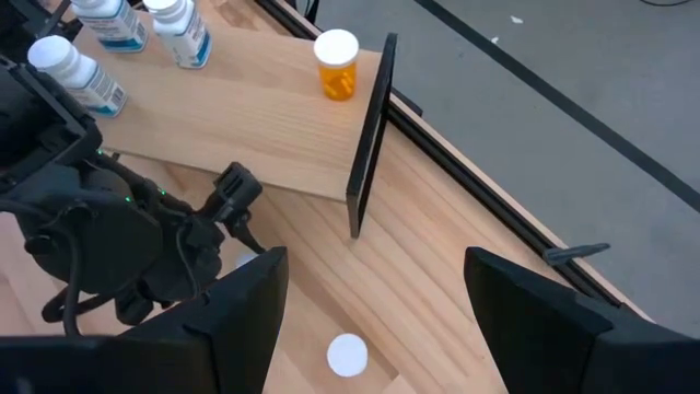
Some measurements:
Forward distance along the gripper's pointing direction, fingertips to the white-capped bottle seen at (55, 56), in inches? 10.9in along the approach axis.
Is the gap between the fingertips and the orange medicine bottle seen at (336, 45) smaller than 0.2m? no
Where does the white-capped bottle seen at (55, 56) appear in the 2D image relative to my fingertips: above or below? The white-capped bottle seen at (55, 56) appears above the fingertips in the 2D image.
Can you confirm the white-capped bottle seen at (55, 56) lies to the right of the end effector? no
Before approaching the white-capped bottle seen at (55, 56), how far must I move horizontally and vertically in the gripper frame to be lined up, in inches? Move the gripper 11.8in left and 2.6in up.
